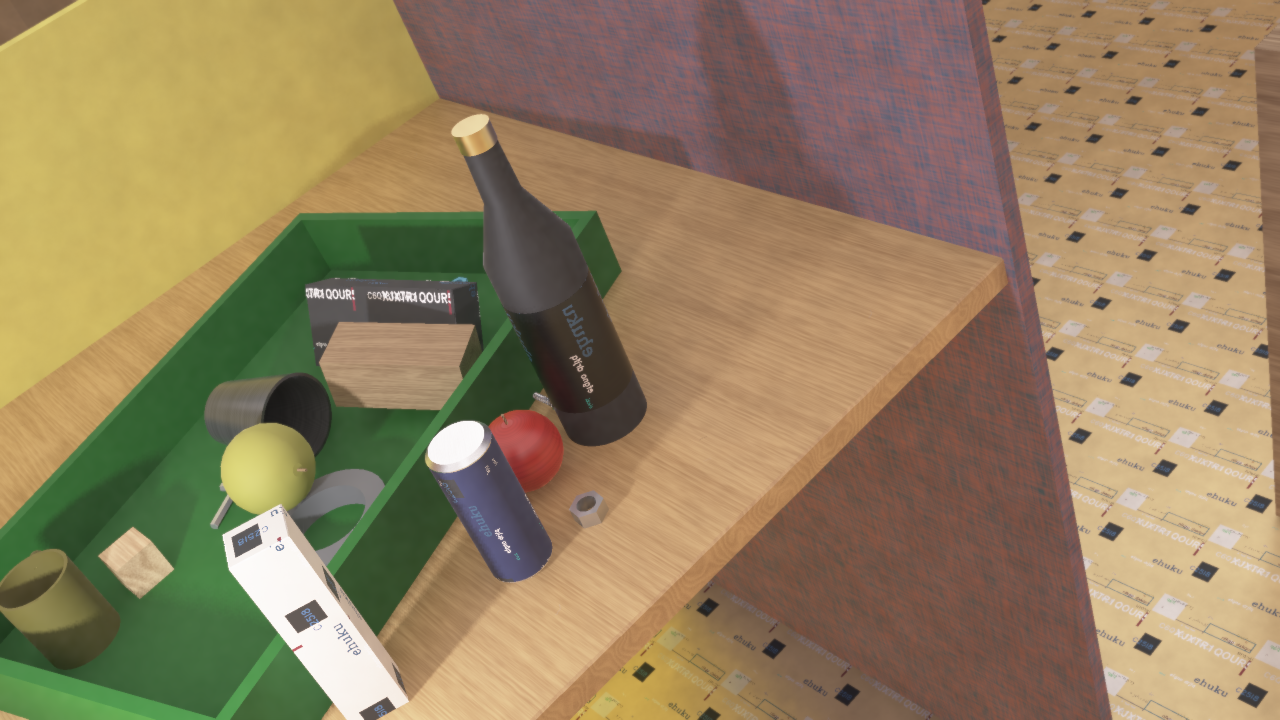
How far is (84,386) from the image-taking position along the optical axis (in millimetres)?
1498

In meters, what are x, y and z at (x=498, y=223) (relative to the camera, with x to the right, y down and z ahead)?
(-0.108, -0.104, 1.005)

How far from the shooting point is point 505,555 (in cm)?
100.8

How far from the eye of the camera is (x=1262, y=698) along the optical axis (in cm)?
175.4

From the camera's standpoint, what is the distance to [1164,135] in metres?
2.750

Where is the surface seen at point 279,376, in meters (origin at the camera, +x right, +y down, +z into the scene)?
(-0.331, 0.015, 1.211)

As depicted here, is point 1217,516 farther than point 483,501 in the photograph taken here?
Yes

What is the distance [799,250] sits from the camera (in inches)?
49.02

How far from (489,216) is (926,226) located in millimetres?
415

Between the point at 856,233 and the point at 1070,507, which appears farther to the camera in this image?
the point at 1070,507

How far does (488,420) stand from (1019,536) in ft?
2.022

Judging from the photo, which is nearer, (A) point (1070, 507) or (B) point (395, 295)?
(B) point (395, 295)

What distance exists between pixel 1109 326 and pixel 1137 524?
47.4cm

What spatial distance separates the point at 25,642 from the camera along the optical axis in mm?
1174

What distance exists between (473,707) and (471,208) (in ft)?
2.337

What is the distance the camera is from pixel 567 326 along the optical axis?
3.435ft

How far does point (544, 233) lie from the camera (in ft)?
3.321
